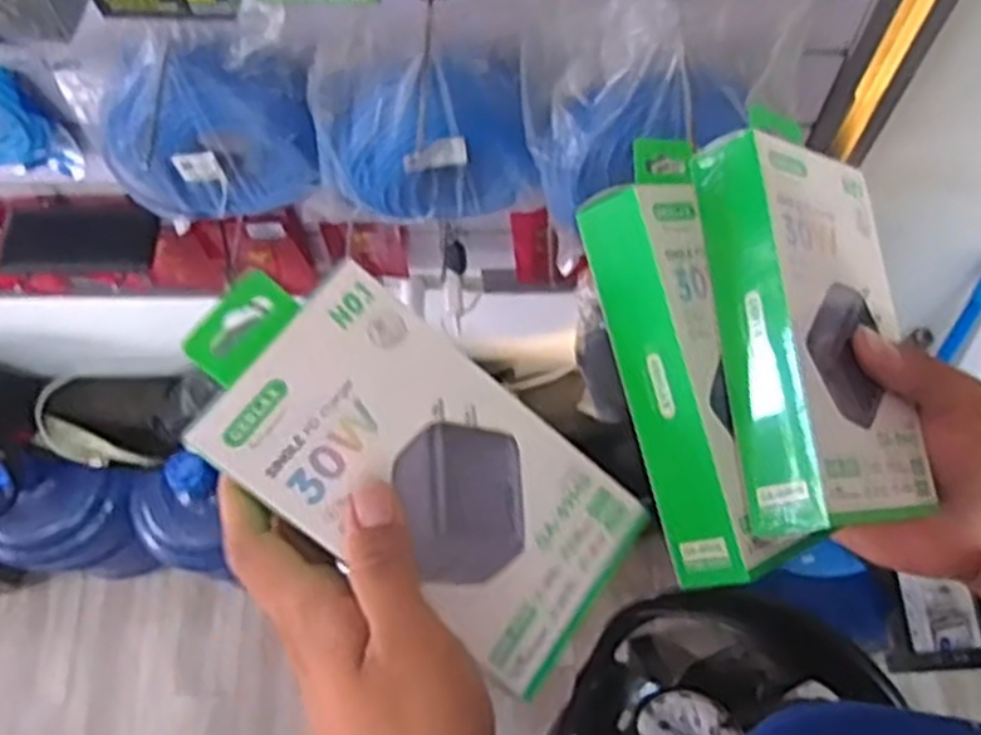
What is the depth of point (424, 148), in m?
0.704
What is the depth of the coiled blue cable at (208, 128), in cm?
71.4
